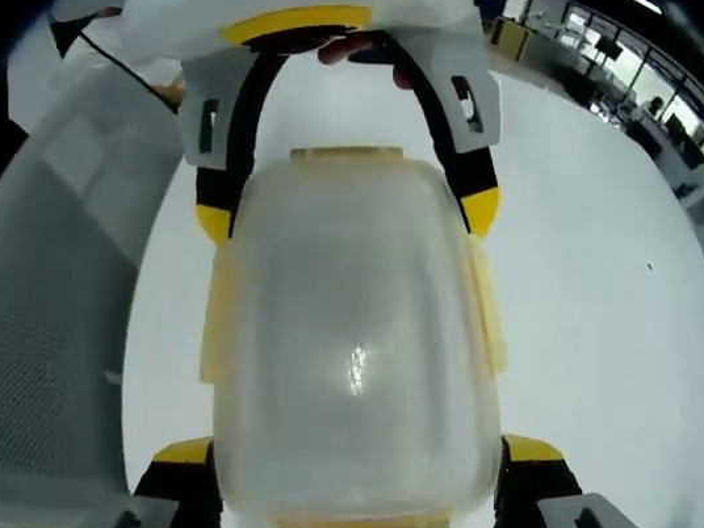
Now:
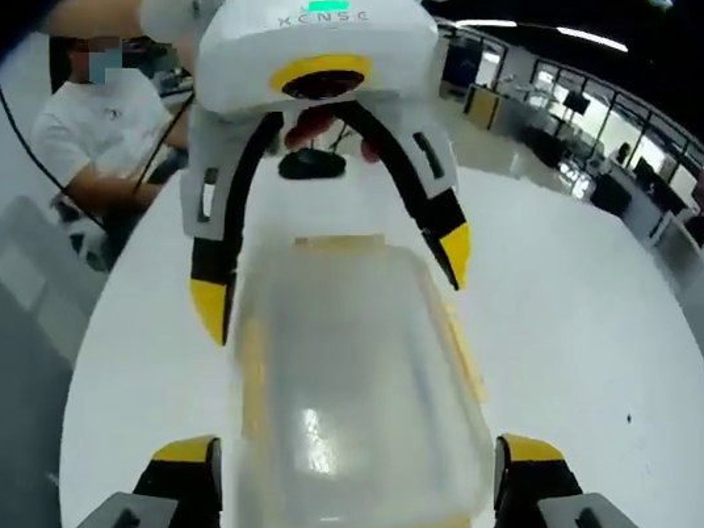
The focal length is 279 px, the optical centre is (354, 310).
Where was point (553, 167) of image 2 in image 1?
[584, 105]
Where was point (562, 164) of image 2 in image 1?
[593, 104]
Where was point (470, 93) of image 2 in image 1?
[498, 25]
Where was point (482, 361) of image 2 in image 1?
[534, 178]
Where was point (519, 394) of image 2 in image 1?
[564, 206]
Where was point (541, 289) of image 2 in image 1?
[571, 156]
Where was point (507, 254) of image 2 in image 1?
[542, 129]
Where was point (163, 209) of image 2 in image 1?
hidden
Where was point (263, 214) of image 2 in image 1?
[346, 81]
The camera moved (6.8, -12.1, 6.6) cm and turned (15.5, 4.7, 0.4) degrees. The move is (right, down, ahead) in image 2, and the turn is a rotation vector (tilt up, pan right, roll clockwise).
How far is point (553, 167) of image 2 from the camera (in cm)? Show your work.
In image 1: (584, 105)
Lens distortion: too large to triangulate
Depth ≈ 297.8 cm
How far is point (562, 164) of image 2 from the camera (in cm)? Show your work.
In image 1: (593, 104)
Lens distortion: too large to triangulate
Depth ≈ 292.3 cm
